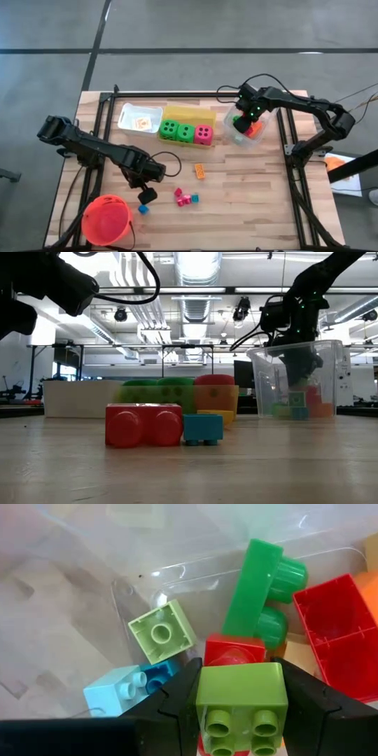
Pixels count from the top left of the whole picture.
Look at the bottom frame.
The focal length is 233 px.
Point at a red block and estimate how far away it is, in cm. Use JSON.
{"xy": [347, 642], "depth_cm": 11.8}
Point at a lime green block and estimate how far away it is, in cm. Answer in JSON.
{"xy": [240, 697], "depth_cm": 8.0}
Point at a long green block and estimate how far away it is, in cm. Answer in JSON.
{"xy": [258, 592], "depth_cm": 13.1}
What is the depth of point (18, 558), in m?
0.172
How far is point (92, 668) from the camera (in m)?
0.186
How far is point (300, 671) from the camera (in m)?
0.088
